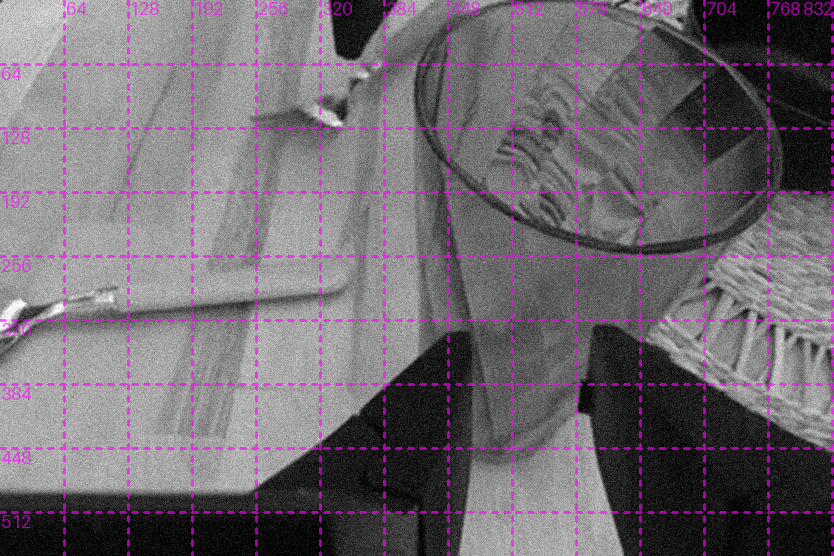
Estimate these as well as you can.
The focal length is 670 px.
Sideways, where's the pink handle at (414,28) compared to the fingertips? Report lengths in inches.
Left 1.5 inches
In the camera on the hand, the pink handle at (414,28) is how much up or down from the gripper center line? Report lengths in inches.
Up 1.2 inches
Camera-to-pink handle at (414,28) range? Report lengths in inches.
Approximately 17.0 inches
